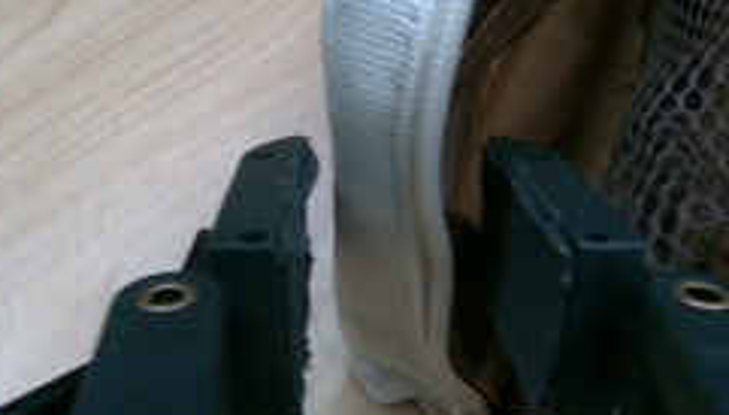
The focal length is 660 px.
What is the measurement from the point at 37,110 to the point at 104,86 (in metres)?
0.020

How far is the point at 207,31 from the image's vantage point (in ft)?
0.687

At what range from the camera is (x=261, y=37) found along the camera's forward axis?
8.24 inches

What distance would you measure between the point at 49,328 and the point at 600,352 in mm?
120

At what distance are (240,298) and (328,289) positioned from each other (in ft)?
0.262

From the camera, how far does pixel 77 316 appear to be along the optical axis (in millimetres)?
149

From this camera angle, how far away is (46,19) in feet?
0.681

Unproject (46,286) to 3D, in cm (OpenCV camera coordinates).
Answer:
(-7.5, 1.9, 15.3)

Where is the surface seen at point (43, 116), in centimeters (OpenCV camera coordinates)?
(-9.1, -2.6, 18.4)

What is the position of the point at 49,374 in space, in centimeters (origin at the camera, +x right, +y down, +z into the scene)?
(-6.8, 3.6, 14.1)

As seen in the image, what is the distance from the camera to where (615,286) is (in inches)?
3.08

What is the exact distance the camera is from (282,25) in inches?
8.39

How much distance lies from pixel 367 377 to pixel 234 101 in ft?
0.308

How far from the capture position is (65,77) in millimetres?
193

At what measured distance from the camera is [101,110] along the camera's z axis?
18.7cm

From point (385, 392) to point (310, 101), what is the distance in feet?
0.302

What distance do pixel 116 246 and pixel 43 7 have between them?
100 mm

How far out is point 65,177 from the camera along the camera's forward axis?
172mm
